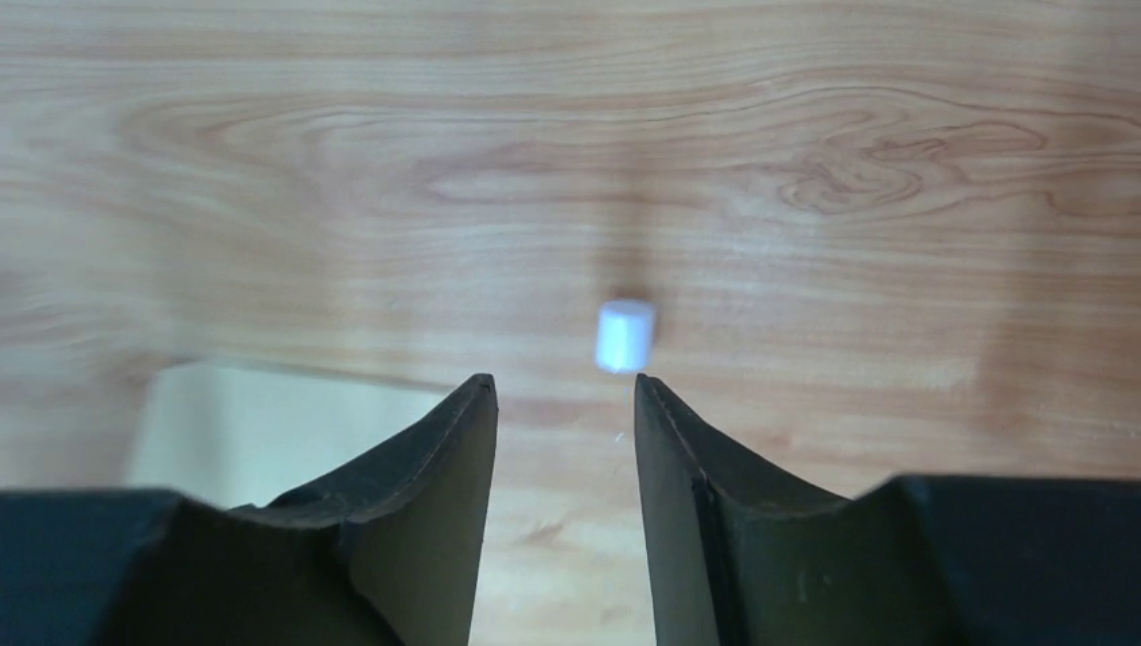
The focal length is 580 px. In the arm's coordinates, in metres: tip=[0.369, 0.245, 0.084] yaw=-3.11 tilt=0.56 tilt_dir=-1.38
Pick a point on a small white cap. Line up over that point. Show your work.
Small white cap: at (627, 316)
Where the gripper would land: (571, 302)
Error right in the image ≈ 0.022 m
Error up in the image ≈ 0.001 m
Image right, in the arm's axes = (cos(yaw), sin(yaw)) = (cos(-3.11), sin(-3.11)) = (-1.000, -0.032)
Image up, in the arm's axes = (-sin(yaw), cos(yaw)) = (0.032, -1.000)
Move = error right × image right + error up × image up = 0.022 × (-1.000, -0.032) + 0.001 × (0.032, -1.000) = (-0.022, -0.002) m
Target = tip + move = (0.369, 0.245) + (-0.022, -0.002) = (0.347, 0.243) m
Distance to move = √((-0.022)² + (-0.002)²) = 0.022 m
Already lined up (within 0.02 m)? 0.022 ≥ 0.02, so no
